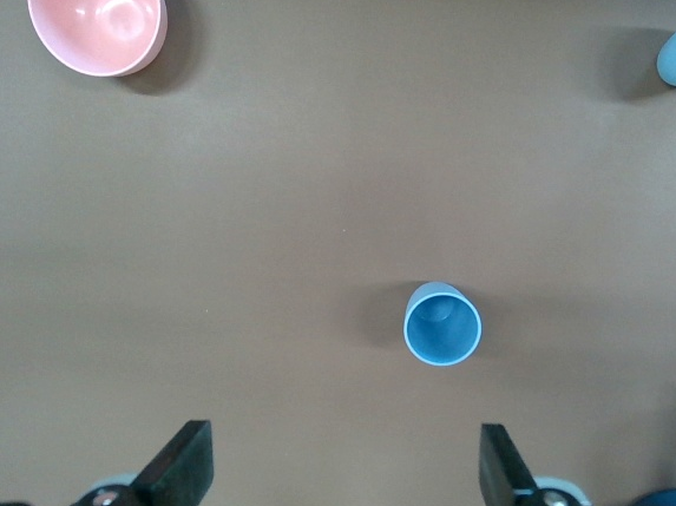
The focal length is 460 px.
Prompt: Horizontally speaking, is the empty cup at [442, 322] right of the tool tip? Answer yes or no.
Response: Yes

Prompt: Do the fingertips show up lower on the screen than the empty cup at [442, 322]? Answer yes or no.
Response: Yes

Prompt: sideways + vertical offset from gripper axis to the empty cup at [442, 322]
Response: Right 9.1 cm; down 5.2 cm

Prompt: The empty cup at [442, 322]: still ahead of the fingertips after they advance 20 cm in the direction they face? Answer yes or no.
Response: Yes

